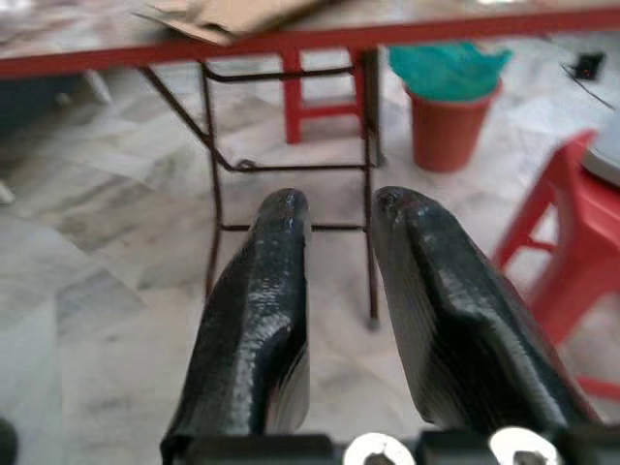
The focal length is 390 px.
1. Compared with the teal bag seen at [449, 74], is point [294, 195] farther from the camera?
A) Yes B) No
B
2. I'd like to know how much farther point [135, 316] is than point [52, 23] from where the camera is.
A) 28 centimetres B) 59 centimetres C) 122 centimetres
B
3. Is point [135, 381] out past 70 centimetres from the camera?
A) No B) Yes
B
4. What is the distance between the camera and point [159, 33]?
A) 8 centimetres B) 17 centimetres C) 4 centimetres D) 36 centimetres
D
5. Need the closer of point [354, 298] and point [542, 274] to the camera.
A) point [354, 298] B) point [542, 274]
B
